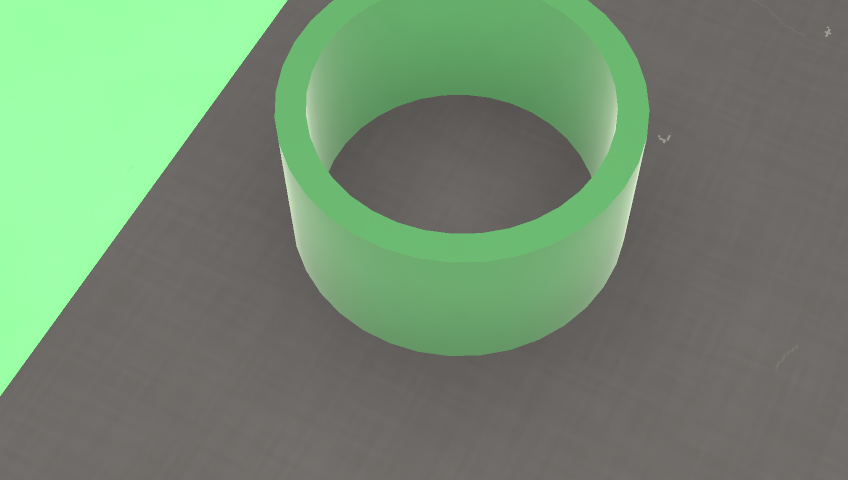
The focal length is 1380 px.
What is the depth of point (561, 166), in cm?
38.5
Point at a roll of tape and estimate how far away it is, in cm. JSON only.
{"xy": [473, 58], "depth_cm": 38.4}
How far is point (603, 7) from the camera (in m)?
0.415
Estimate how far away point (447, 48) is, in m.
0.380
